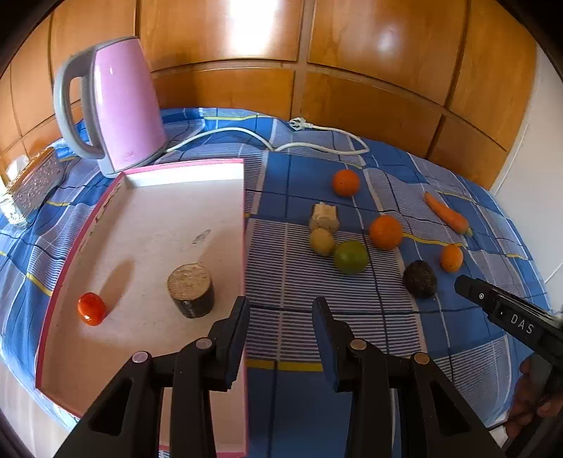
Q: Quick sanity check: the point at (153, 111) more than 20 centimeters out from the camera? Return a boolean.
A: true
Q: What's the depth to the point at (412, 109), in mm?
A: About 376 millimeters from the camera.
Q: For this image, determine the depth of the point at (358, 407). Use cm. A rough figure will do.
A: Estimated at 5 centimeters.
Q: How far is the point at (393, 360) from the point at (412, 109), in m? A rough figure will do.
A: The distance is about 0.56 meters.
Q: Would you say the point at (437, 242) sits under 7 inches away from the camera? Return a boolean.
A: false
